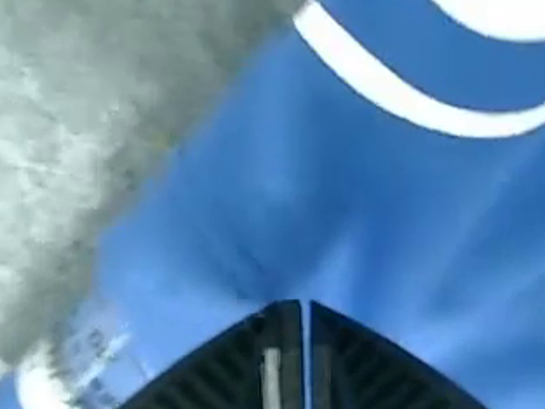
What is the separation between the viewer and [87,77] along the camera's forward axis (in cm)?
13.5

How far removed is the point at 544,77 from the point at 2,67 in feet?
0.292

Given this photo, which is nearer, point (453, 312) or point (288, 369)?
point (288, 369)

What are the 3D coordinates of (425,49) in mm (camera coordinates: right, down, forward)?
(25, -25, 124)

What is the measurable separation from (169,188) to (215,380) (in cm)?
4.2

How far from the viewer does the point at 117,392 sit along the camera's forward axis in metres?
0.151

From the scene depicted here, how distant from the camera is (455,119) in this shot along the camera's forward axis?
129 mm

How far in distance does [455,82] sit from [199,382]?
6.2cm

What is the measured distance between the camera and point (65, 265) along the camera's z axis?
0.501 feet

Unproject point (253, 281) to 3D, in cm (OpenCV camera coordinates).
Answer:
(-0.3, 1.4, 14.2)

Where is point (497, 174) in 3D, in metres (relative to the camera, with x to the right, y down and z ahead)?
(0.039, -0.005, 0.133)

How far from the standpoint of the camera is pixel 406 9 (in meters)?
0.122

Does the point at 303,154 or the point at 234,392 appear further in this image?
the point at 303,154

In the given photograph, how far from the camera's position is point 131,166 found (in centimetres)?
14.2

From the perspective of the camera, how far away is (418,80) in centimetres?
12.6

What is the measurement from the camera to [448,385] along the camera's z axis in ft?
0.348

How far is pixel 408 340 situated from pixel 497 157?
0.039 metres

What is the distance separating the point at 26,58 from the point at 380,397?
79mm

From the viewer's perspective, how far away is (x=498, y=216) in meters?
0.136
